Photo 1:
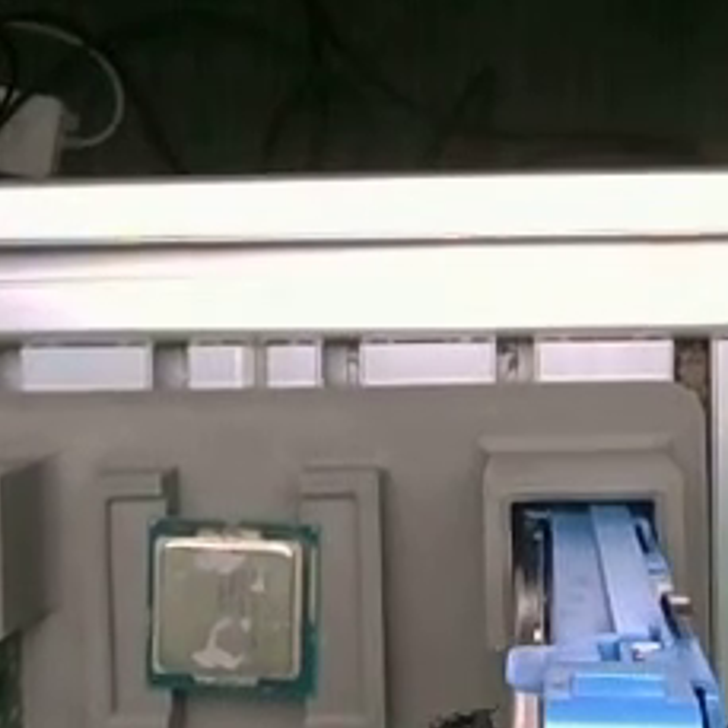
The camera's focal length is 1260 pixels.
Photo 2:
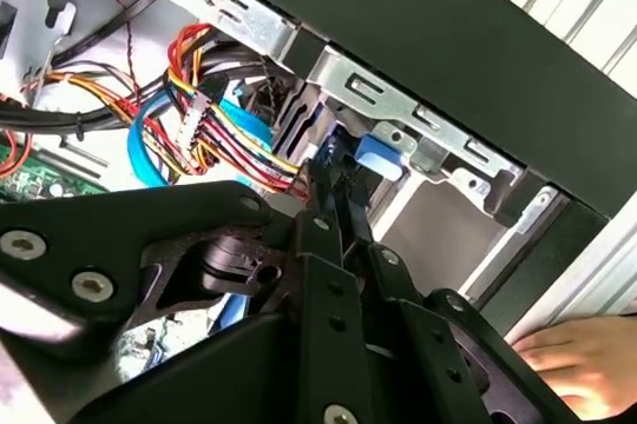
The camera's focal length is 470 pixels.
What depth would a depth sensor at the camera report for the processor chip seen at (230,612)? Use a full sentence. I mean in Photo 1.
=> Measured from the camera, the processor chip seen at (230,612) is 27 centimetres away.
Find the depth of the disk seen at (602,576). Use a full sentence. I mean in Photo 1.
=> The disk seen at (602,576) is at a depth of 20 centimetres.
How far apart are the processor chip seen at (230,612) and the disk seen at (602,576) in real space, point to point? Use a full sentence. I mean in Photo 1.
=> The 3D distance between the processor chip seen at (230,612) and the disk seen at (602,576) comes to 11 centimetres.
